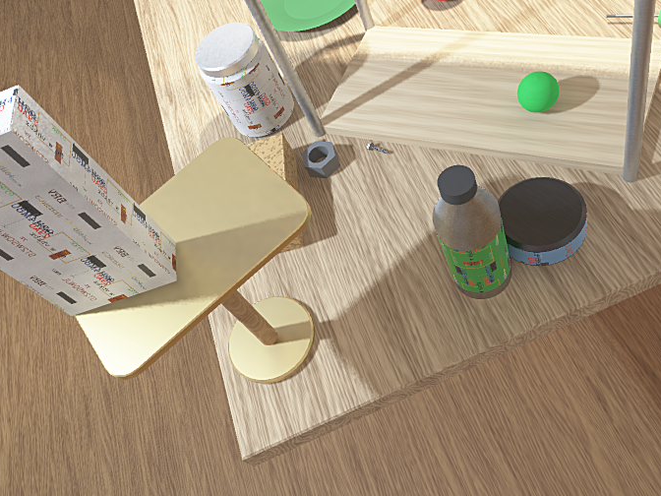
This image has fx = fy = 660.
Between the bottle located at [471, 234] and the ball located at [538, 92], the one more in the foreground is the bottle.
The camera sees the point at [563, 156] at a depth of 66.9 cm.
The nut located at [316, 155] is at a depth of 78.8 cm.
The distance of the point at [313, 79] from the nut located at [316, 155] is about 14.0 cm.
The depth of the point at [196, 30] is 101.6 cm.
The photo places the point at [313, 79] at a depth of 87.1 cm.
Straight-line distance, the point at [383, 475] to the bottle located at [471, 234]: 95.4 cm.
